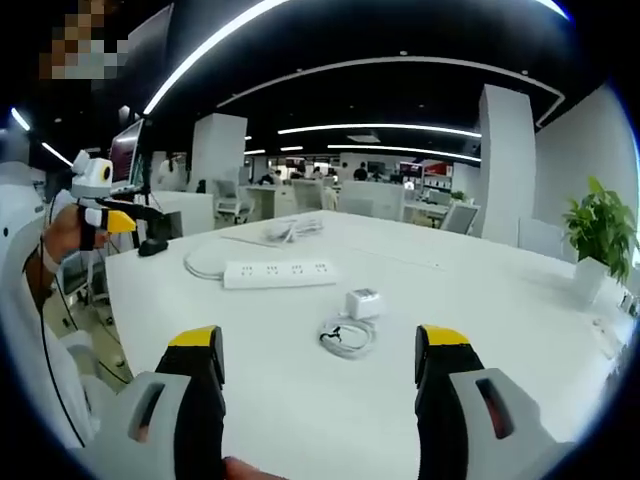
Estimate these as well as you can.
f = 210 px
Input: At what distance from the camera does point <266, 170> appear?
Output: 5.06 m.
Input: How far away does point <292, 259> sit from the point where this was shot?
Output: 0.51 m.
Input: Say which is nearer to the lens: point <445, 339> or point <455, 221>.
Output: Point <445, 339>.
Input: In this picture, how far from the camera is point <436, 210>?
Output: 2.51 m.
Input: Report the depth value at point <345, 152>.
Output: 4.86 m.
Input: Can you tell how far point <388, 149> is from the camera?
Output: 4.72 m.
Input: distance from point <266, 170> to point <445, 339>?
Output: 5.48 m.
